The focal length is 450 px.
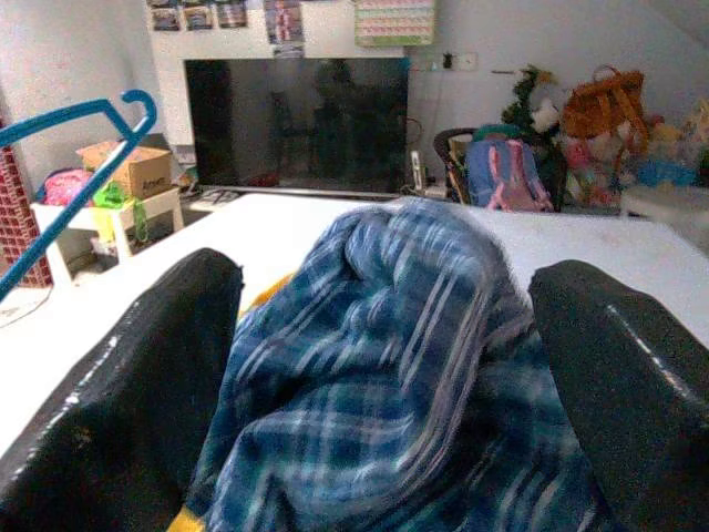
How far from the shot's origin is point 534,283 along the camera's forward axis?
102 mm

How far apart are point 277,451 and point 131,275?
504 mm

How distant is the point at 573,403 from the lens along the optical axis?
0.278 ft

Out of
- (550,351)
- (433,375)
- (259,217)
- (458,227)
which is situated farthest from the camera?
(259,217)

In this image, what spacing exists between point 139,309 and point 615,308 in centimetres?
7.6

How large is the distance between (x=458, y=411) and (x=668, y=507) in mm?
70

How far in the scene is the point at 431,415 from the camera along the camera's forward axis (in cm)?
11.9

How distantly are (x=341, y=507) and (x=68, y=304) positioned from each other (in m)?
0.48

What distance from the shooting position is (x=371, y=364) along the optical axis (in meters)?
0.15

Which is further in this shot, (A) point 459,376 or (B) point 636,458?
(A) point 459,376

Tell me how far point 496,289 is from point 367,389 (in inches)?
2.13

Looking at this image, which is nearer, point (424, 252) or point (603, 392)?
point (603, 392)

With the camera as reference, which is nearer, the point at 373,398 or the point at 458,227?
the point at 373,398

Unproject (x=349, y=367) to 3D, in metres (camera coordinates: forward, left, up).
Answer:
(0.149, 0.001, -0.035)

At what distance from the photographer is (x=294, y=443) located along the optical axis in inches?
5.32

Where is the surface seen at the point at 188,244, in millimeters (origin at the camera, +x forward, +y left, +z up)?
(682, 251, 28)

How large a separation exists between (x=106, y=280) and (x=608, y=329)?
0.58 meters

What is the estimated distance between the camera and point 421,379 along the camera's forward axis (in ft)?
0.39

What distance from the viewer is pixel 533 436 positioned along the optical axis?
13.7 centimetres

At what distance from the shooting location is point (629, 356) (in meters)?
0.07

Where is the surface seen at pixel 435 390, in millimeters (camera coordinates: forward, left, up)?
(120, -22, -34)

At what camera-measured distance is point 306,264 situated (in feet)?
0.69

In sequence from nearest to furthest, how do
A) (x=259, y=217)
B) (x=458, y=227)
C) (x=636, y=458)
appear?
(x=636, y=458) < (x=458, y=227) < (x=259, y=217)
